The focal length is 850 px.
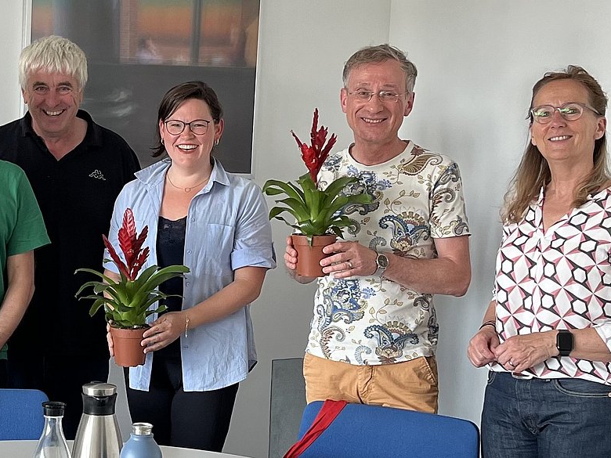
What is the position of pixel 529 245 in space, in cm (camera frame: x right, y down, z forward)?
(63, 5, 241)

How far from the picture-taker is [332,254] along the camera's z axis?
8.26ft

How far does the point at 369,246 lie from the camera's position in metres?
2.68

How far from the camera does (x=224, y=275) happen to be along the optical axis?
276 centimetres

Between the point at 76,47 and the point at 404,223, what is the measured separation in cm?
146

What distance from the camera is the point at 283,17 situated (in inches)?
168

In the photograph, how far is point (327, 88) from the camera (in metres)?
4.37

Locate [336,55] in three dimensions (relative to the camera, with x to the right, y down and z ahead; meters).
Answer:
(0.16, -0.89, 4.38)

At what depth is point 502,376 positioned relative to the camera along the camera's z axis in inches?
96.4

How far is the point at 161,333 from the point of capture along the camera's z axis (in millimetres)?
2521

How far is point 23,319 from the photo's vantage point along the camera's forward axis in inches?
119

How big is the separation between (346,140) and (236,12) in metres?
0.87

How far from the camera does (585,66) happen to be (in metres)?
3.00

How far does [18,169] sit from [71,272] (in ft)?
1.45

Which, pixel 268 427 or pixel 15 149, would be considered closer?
pixel 15 149

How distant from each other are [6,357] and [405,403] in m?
1.32

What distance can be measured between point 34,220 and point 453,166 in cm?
137

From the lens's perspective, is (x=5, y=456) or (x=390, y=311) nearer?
(x=5, y=456)

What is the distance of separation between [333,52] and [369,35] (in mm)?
225

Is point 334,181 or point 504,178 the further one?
point 504,178

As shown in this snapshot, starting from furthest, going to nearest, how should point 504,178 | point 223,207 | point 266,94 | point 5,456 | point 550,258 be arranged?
1. point 266,94
2. point 504,178
3. point 223,207
4. point 550,258
5. point 5,456

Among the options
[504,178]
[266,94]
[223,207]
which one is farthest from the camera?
[266,94]

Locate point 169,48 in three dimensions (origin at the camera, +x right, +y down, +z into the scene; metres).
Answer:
(-0.65, -0.86, 4.03)
